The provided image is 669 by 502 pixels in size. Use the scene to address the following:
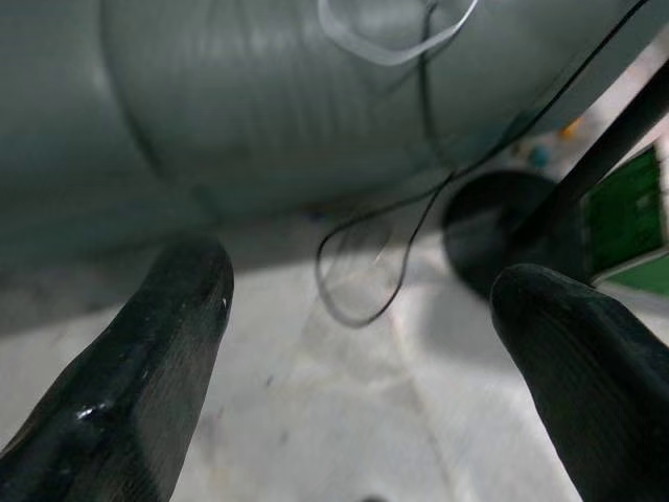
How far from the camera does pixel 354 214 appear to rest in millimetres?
807

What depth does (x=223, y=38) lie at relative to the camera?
40.5cm

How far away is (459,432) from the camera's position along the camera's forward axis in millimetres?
666

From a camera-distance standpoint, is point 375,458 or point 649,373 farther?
point 375,458

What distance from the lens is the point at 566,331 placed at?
0.075 meters

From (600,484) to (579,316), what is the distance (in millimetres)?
26

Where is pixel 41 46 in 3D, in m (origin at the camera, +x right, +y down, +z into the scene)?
(-0.288, -0.198, 0.414)

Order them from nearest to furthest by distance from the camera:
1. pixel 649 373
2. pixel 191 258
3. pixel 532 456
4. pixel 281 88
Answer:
1. pixel 649 373
2. pixel 191 258
3. pixel 281 88
4. pixel 532 456

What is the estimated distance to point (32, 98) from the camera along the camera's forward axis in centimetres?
40.6

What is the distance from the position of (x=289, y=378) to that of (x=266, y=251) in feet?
0.764

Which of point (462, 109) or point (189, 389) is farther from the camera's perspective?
point (462, 109)

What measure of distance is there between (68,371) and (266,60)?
15.82 inches

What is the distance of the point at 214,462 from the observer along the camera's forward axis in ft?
2.166

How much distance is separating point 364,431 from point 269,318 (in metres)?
0.243

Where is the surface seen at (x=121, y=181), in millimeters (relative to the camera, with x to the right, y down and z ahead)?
(-237, -76, 467)

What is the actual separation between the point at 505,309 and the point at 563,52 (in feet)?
1.498

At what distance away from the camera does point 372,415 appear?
67.9 cm

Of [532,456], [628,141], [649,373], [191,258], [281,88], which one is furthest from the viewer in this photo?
[532,456]

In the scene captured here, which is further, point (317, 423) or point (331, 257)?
point (331, 257)

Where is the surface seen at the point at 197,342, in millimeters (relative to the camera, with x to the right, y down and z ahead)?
(-25, 16, 75)

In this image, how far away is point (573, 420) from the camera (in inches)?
2.86

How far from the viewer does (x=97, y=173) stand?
44.9 cm

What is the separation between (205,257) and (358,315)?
2.176 ft
